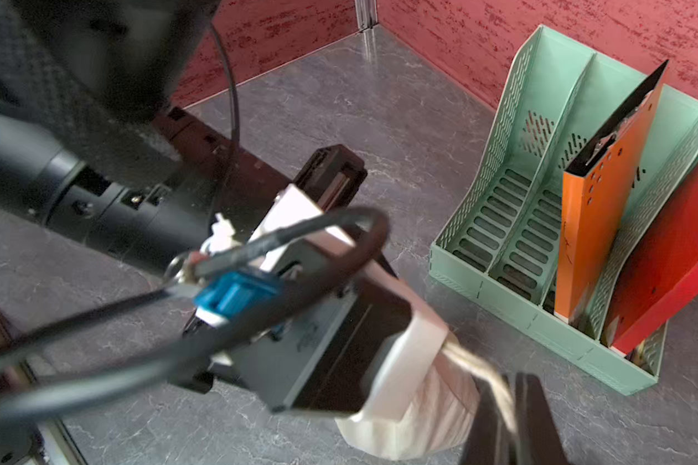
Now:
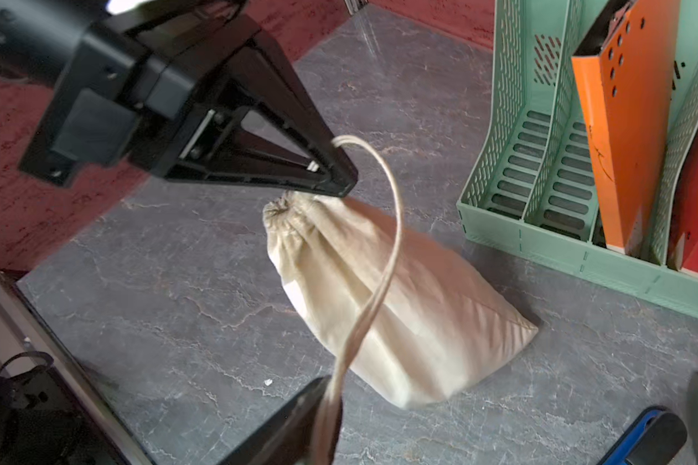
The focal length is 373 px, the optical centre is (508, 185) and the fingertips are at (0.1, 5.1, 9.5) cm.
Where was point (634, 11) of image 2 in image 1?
[616, 144]
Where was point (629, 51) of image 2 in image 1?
[606, 172]
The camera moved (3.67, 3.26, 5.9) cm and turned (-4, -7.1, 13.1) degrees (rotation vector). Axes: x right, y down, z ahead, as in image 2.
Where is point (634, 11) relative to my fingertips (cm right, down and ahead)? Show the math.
Same point in image 1: (616, 144)
Lens distortion: small, but non-square pixels can throw off triangulation
Estimated depth ≈ 26.6 cm
Right of the camera ≈ 9.0 cm
Down from the camera ≈ -11.6 cm
From the fingertips = (right, down, depth) - fingertips = (9.0, -11.6, 26.6) - (0.1, 5.1, 9.5) = (8.9, -16.7, 17.1) cm
Is that point where the fingertips would close? no
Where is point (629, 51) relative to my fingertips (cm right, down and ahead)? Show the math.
Same point in image 1: (606, 172)
Lens distortion: small, but non-square pixels can throw off triangulation
Estimated depth ≈ 27.8 cm
Right of the camera ≈ 9.0 cm
Down from the camera ≈ -9.4 cm
From the fingertips = (right, down, depth) - fingertips = (9.0, -9.4, 27.8) - (0.1, 5.1, 9.5) = (8.9, -14.5, 18.3) cm
Is that point where the fingertips would close? no
